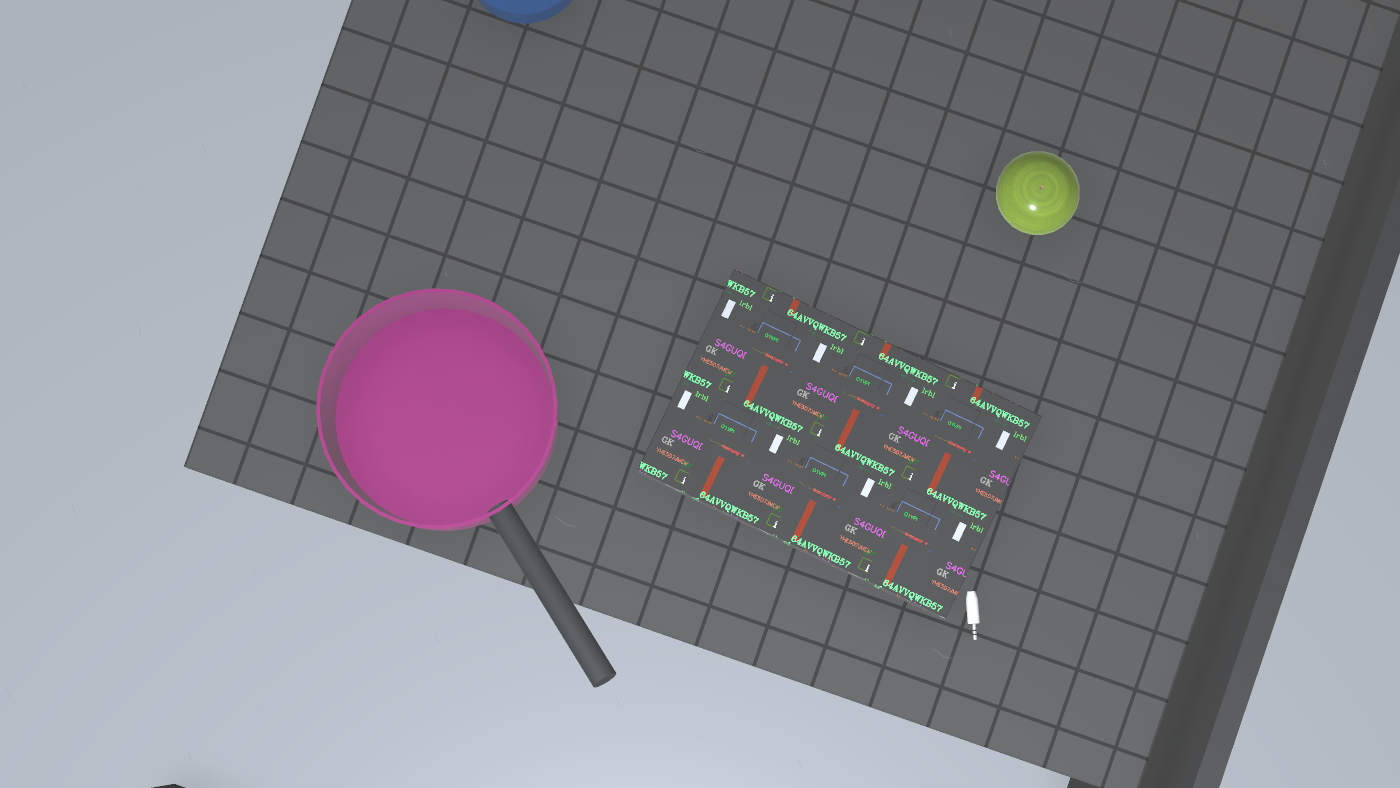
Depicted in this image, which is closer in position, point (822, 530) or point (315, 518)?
point (822, 530)

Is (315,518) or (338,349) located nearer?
(338,349)

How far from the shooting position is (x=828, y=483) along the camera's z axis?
3.358m

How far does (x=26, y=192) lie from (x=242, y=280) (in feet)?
0.820

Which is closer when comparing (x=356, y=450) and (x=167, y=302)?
(x=356, y=450)

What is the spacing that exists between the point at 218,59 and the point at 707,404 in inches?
43.45

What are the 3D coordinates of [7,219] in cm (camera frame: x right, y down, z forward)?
(-73.9, -18.6, 425.0)

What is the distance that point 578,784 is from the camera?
165.59 inches

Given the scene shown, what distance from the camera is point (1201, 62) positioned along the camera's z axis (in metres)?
3.438

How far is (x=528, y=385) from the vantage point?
134.34 inches

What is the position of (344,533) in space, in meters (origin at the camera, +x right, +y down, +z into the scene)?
(-0.377, 0.148, 4.226)

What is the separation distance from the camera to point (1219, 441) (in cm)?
341.3

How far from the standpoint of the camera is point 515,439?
3.409 m

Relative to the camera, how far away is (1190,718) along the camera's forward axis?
11.081ft

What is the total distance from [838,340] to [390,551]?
989 millimetres

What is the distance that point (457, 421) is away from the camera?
3.410 metres

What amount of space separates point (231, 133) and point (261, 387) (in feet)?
2.932
